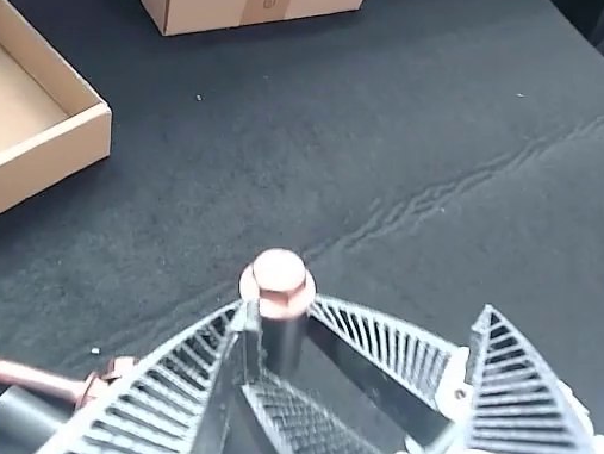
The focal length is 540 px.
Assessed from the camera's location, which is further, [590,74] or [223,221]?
[590,74]

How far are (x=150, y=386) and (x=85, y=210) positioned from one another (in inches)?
8.69

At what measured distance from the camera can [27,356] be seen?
0.251 m

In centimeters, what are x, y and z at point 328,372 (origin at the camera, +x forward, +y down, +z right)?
(30.3, 8.1, 1.5)

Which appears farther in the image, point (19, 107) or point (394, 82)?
point (394, 82)

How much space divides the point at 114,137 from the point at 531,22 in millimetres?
481

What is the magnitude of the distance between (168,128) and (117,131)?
1.25 inches

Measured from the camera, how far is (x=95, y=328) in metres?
0.269

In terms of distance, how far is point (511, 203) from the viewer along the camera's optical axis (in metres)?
0.430

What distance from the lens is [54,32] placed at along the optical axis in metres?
0.352

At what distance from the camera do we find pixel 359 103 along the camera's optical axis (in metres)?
0.426

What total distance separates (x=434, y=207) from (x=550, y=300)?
0.106 meters

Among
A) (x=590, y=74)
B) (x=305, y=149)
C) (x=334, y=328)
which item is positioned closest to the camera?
(x=334, y=328)

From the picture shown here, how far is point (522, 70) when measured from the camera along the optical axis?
1.761ft

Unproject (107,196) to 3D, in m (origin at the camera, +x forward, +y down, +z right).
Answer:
(0.307, -0.018, -0.110)

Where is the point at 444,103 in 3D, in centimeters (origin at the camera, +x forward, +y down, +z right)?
(46.6, -10.6, 12.3)

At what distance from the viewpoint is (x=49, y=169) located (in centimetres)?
28.7

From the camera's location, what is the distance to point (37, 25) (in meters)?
0.351

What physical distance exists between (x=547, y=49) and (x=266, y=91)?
0.348 meters

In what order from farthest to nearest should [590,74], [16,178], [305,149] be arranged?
1. [590,74]
2. [305,149]
3. [16,178]

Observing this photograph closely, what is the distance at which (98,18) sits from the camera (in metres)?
0.372

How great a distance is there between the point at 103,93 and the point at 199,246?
11.9 cm
